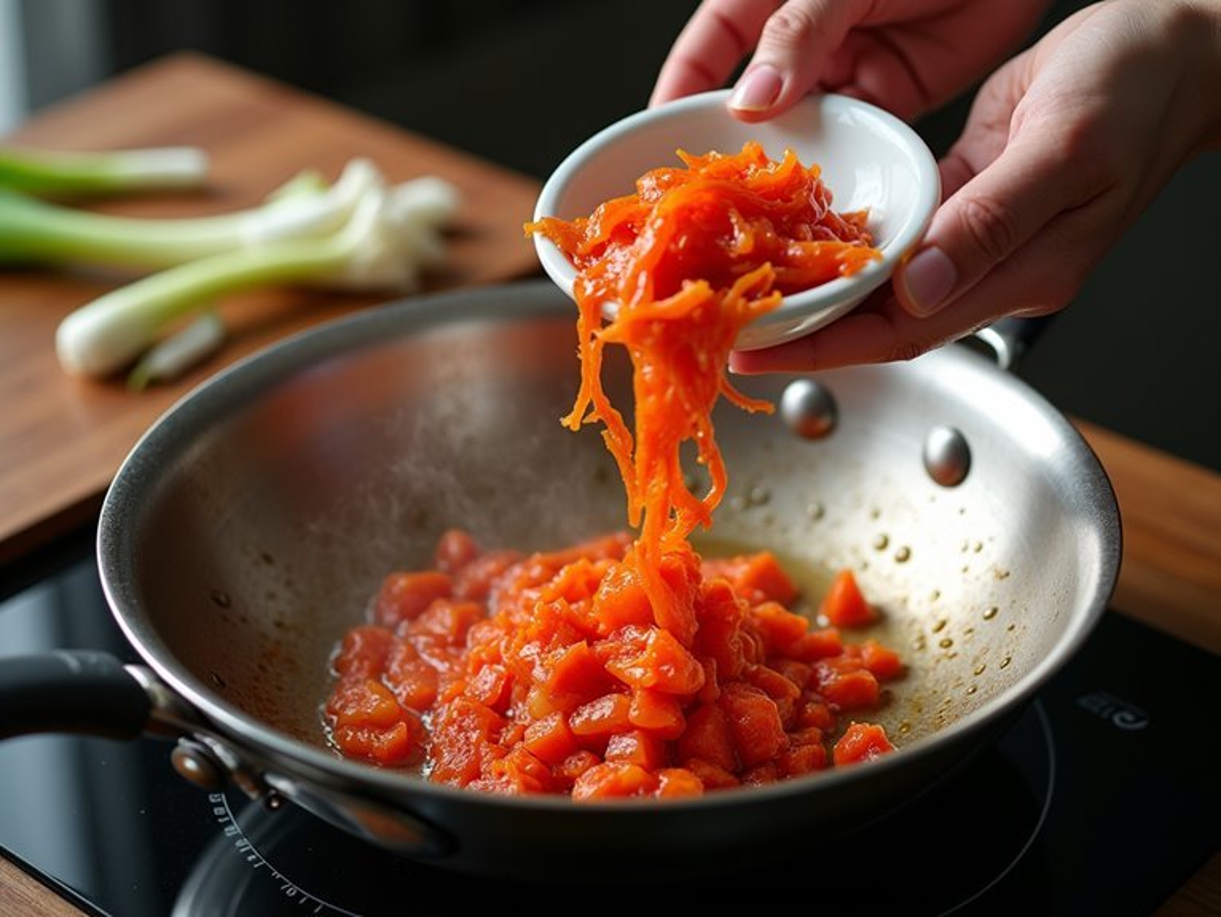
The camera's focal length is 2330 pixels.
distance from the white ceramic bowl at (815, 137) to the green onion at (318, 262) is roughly 26.2 cm
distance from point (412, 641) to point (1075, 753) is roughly 20.6 cm
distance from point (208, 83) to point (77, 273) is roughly 17.8 cm
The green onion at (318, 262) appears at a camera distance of 90.2 cm.
